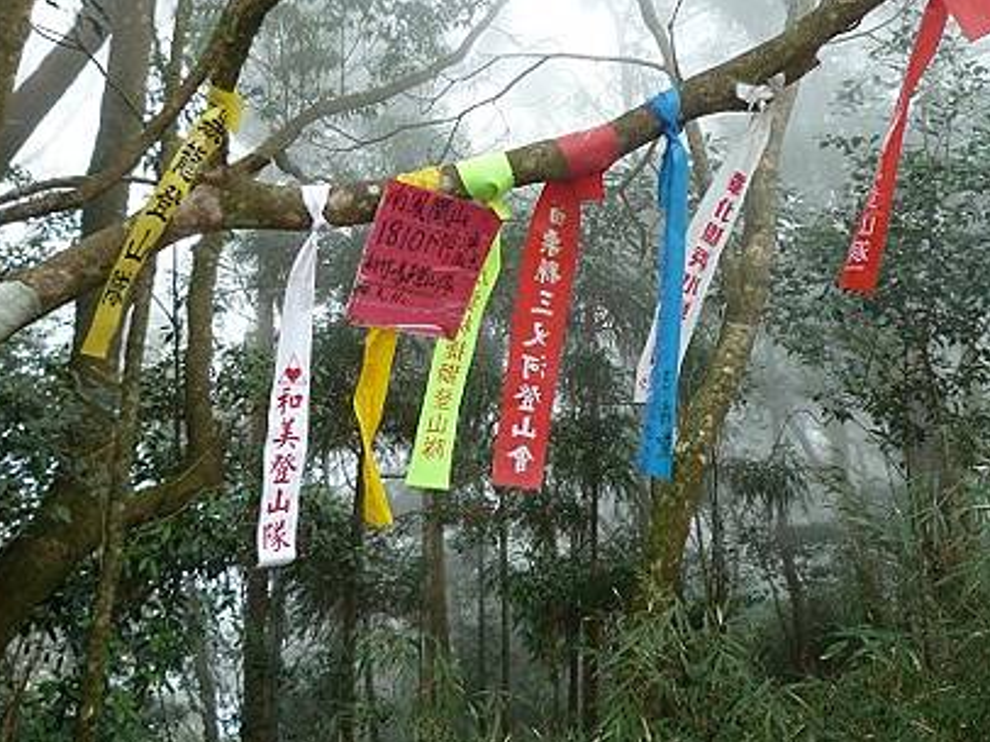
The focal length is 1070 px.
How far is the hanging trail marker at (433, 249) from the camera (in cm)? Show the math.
Opposite edges: (446, 193), (402, 331)
Real size parallel to the image plane ≈ 26.2 cm
Size in the image = √((446 - 402)² + (331 - 193)²) = 145 px
Distance = focal length · real size / size in the image = 1070 · 26.2 / 145 = 193.3 cm
